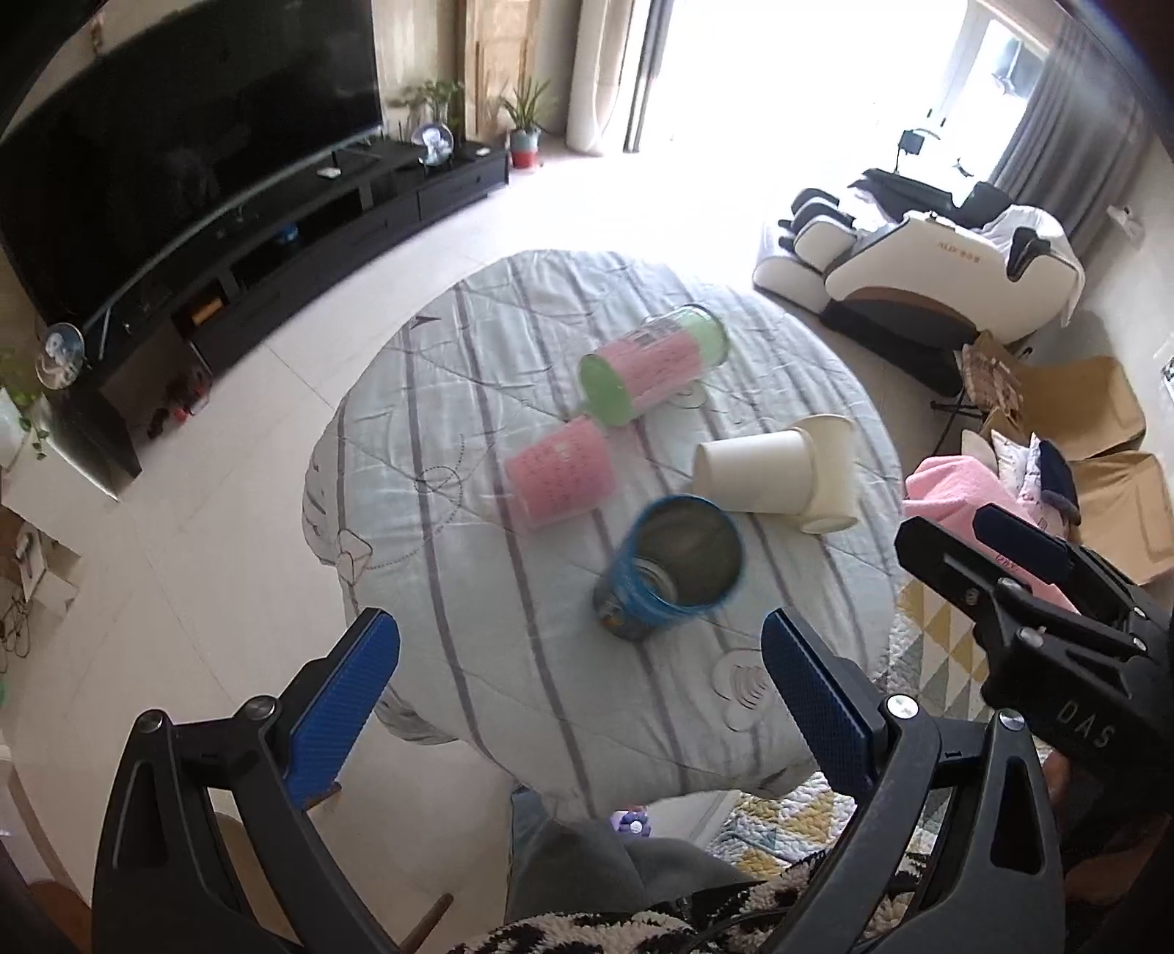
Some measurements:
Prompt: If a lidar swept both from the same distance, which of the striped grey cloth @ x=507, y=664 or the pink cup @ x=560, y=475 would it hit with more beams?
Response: the striped grey cloth

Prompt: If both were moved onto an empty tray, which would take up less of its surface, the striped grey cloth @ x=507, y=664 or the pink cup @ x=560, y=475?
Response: the pink cup

